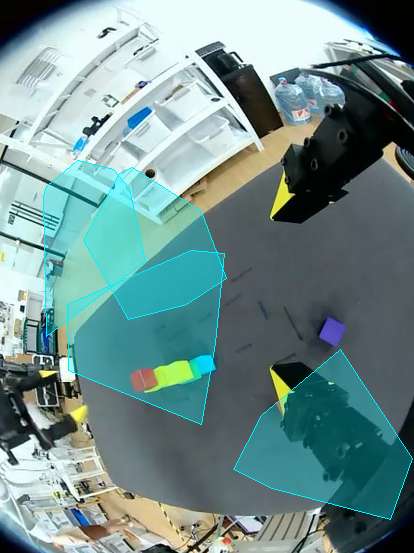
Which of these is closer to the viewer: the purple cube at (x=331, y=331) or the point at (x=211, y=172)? the purple cube at (x=331, y=331)
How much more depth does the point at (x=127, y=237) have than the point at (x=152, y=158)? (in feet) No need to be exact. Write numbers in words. three feet
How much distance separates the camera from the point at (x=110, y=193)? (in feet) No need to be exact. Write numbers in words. four feet
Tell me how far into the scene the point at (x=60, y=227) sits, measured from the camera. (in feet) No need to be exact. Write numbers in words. nine feet
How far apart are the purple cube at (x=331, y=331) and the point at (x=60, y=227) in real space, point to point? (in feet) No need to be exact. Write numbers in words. thirteen feet
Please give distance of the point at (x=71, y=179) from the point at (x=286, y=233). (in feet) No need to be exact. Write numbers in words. eleven feet
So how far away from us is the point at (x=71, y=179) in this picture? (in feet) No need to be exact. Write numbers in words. seven feet
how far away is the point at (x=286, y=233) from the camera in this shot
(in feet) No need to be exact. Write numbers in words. one foot
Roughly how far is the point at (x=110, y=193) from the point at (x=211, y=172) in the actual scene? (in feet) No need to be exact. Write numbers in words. three feet
